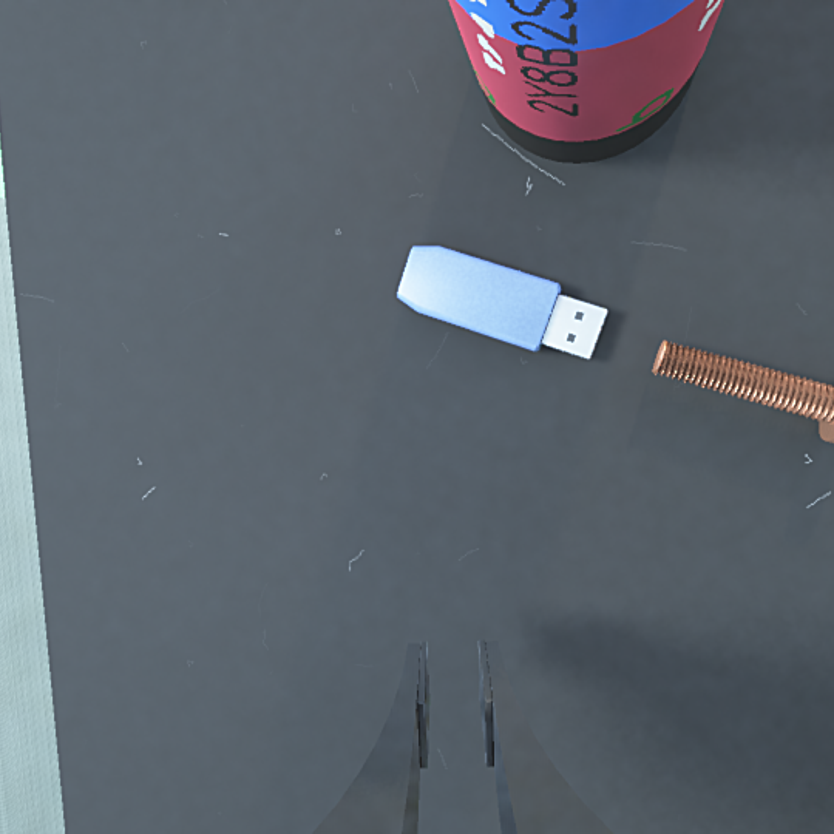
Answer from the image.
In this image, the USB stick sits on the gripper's right.
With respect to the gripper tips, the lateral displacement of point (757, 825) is 74 mm to the right.
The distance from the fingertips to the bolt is 97 mm.
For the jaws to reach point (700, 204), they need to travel 56 mm to the right, 100 mm up and 24 mm forward.
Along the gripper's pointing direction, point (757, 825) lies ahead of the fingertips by 9 mm.
